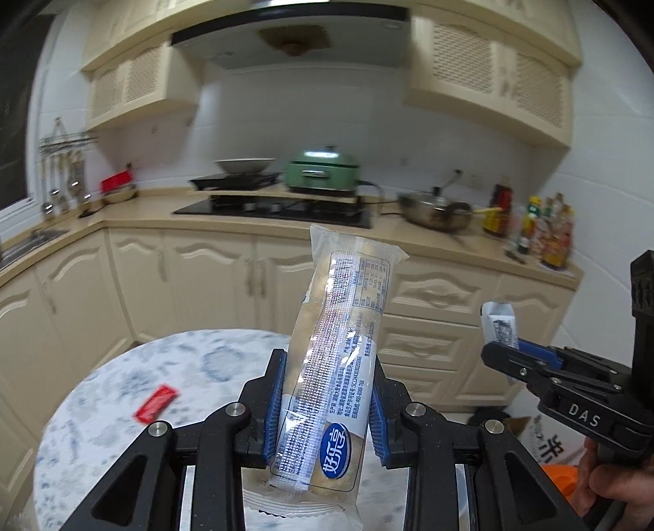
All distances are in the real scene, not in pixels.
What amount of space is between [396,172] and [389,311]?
71.2cm

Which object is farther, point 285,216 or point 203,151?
point 203,151

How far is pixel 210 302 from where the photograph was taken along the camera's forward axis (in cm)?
95.0

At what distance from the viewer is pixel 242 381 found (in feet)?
0.948

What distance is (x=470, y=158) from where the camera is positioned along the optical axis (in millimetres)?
1116

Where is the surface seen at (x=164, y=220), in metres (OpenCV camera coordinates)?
(-0.587, -0.178, 0.854)

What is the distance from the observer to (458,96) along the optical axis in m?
0.792

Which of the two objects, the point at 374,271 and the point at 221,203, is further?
the point at 221,203

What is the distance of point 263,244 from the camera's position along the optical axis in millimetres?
836

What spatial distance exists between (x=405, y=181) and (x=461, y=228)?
0.391 meters

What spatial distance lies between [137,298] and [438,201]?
1.314m

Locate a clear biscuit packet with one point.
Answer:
[335, 356]

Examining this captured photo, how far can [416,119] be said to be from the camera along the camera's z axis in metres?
1.107

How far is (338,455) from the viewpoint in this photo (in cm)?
7.1

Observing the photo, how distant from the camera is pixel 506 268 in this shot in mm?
731

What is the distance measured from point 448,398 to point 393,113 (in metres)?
1.302

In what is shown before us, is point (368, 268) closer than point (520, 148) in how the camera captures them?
Yes

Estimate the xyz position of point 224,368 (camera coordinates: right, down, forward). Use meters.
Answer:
(-0.129, 0.127, 0.306)
